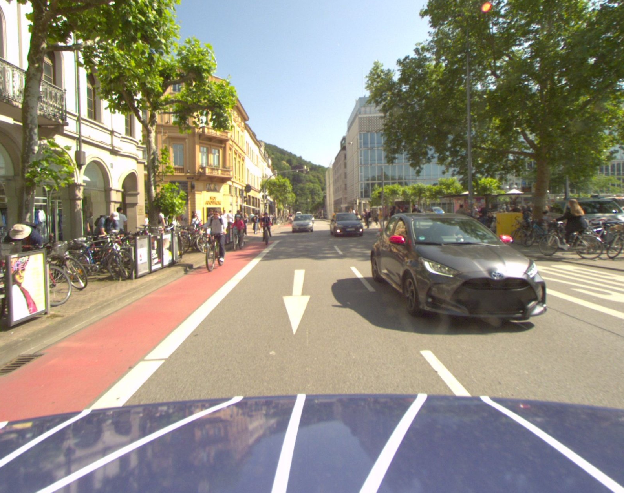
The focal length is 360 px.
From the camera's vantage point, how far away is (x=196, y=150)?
35.9 m

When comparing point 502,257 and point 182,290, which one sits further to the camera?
point 502,257

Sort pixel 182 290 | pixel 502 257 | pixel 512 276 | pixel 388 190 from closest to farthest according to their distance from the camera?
1. pixel 182 290
2. pixel 512 276
3. pixel 502 257
4. pixel 388 190

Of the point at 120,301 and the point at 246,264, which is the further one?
the point at 246,264

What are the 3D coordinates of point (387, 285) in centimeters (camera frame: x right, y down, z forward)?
(130, 68, 643)

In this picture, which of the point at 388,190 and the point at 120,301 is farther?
the point at 388,190

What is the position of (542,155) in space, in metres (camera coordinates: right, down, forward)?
(14.14, -5.67, 22.11)

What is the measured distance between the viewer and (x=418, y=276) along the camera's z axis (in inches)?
218

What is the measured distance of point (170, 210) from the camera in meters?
12.3

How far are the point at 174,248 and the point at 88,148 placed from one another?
7.04m

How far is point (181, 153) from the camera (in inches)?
1680

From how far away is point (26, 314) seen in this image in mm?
4959

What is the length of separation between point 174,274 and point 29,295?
462 centimetres

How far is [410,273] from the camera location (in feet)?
18.5

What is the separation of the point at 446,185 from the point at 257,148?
1536 inches

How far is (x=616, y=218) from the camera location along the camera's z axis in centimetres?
1442

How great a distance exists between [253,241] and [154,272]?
12.3 m

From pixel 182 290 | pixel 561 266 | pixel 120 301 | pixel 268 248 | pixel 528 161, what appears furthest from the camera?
pixel 528 161

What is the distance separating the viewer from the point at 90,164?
1420cm

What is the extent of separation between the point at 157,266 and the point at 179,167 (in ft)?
96.7

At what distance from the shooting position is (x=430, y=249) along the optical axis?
20.2ft

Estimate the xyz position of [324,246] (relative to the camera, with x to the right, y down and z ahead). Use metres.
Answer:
(0.53, -0.05, 16.82)

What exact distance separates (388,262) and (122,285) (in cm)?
577
